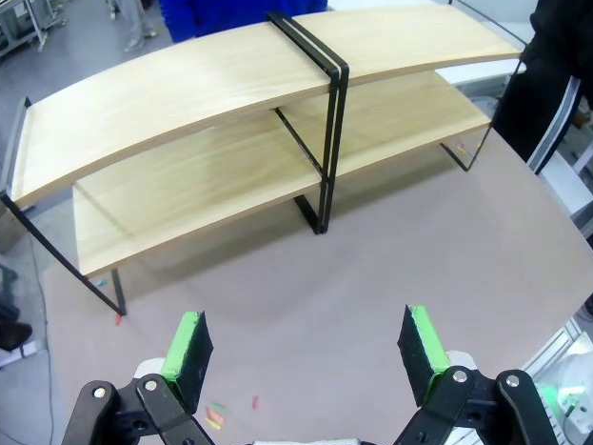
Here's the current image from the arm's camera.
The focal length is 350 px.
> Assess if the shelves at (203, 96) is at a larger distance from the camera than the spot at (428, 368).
yes
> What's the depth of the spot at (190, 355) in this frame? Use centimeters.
11.2 centimeters
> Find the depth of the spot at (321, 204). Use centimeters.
58.4 centimeters
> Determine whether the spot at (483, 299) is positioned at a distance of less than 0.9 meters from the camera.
yes
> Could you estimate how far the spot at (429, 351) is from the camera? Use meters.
0.103 meters
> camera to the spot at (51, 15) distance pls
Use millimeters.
2717 millimeters
